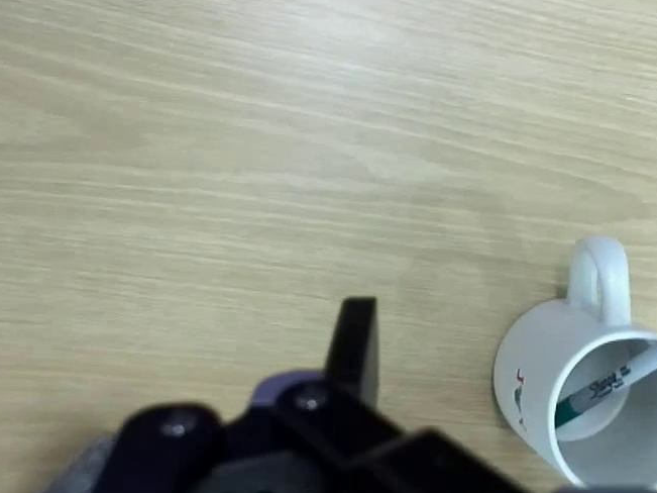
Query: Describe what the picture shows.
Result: A white mug with a Sharpie marker inside it is at the right of a light wood-grain surface, with part of a dark gripper at the bottom.
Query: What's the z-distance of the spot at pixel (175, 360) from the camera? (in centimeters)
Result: 46.1 centimeters
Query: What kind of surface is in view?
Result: It is a light surface with a wood-grain pattern.
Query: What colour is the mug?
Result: White
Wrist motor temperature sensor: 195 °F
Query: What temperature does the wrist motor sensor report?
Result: The wrist motor sensor reports 195 °F.
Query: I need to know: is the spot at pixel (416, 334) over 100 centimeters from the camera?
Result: No
